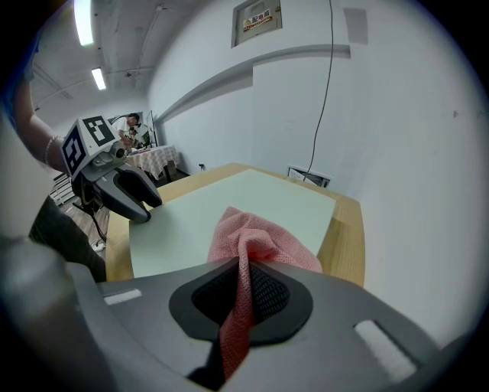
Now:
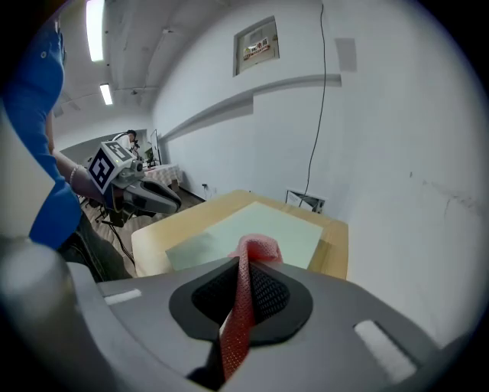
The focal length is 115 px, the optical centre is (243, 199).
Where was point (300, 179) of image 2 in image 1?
[304, 154]
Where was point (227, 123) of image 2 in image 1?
[224, 97]
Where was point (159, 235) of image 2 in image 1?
hidden
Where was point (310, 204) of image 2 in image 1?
[314, 182]
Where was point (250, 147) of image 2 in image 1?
[249, 122]
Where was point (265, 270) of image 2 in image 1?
on the gripper
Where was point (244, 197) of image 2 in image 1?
[240, 169]
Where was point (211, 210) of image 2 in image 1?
[199, 181]
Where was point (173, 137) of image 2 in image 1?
[169, 117]
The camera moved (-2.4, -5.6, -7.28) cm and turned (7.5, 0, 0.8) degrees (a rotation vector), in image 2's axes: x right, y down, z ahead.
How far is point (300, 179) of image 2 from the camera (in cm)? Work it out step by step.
In image 1: (304, 154)
Lens distortion: too large to triangulate
Depth by eye ≈ 77.7 cm
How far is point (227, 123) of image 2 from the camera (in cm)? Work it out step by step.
In image 1: (224, 97)
Lens distortion: too large to triangulate
Depth by eye ≈ 117.5 cm
